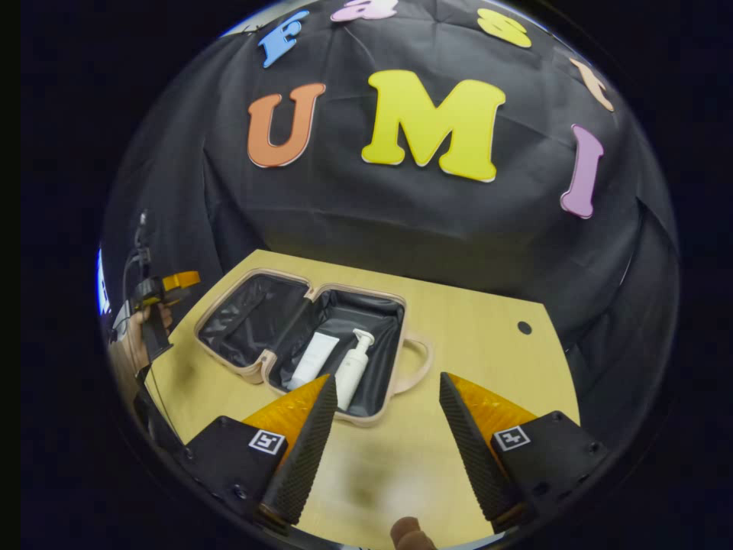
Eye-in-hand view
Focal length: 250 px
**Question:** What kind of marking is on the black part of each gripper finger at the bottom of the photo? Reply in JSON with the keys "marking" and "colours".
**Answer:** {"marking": "square tag with a blocky pattern", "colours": ["black", "white"]}

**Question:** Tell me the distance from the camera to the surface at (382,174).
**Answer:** Depth: 598 millimetres.

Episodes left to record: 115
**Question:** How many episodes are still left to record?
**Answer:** 115 episodes

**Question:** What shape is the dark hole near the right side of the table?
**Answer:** The dark hole is round.

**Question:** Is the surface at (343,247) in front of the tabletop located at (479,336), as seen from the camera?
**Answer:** Nope

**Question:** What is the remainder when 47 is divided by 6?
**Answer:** The remainder is 5, because 6 times 7 is 42 and 47 minus 42 is 5.

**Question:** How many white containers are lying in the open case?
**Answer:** There are two white containers in the open case.

